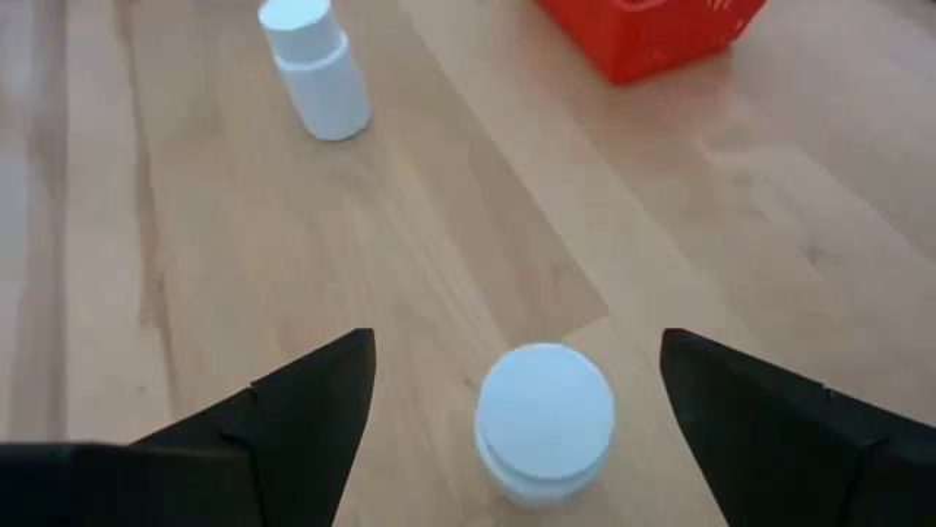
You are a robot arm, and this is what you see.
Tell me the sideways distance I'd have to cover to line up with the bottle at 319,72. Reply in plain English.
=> Taken left-right from the claw, the bottle at 319,72 is located 8.7 centimeters to the left.
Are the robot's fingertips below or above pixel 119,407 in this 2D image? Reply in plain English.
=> The robot's fingertips appear above pixel 119,407 in the 2D image.
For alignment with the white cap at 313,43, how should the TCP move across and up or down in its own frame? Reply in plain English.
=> To face the white cap at 313,43 head-on, the hand should translate 8.7 centimeters to the left and 7.7 centimeters up.
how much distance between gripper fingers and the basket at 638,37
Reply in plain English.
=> From the fingertips, the distance to the basket at 638,37 comes to 22.0 centimeters.
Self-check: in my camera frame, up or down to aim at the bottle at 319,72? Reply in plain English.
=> For pointing at the bottle at 319,72, the required shift in the wrist image is up.
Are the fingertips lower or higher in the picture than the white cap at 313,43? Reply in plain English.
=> In the picture, the fingertips appear lower than the white cap at 313,43.
